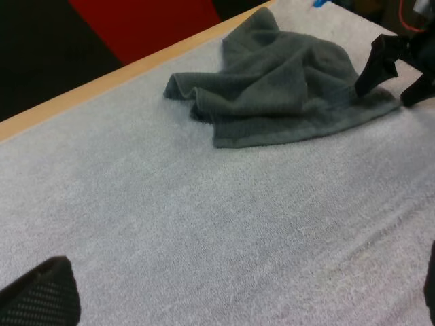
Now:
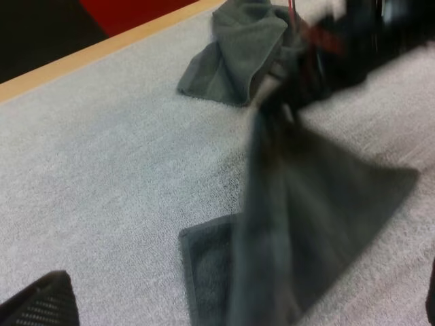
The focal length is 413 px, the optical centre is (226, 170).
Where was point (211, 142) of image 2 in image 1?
[223, 167]
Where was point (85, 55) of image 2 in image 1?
[100, 84]
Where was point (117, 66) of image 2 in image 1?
[132, 94]
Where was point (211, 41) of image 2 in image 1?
[222, 67]
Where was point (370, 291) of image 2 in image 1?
[385, 316]
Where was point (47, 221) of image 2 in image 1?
[65, 248]
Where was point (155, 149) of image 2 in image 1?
[169, 175]
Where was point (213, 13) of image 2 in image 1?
[223, 40]
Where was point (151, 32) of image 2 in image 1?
[163, 61]
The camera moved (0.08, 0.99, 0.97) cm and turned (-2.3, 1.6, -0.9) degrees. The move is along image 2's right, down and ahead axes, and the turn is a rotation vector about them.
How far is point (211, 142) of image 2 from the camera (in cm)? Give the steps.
In image 1: (223, 167)
Lens distortion: small
With the camera's turn undone = (223, 167) rotated by (2.3, -1.6, 0.9) degrees = (212, 150)
Parallax in y = 150 - 142 = 8 px, too small to triangulate
Depth ~ 52.3 cm
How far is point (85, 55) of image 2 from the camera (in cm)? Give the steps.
In image 1: (100, 84)
Lens distortion: small
With the camera's turn undone = (100, 84) rotated by (2.3, -1.6, 0.9) degrees = (88, 64)
Parallax in y = 64 - 55 = 9 px, too small to triangulate
Depth ~ 63.0 cm
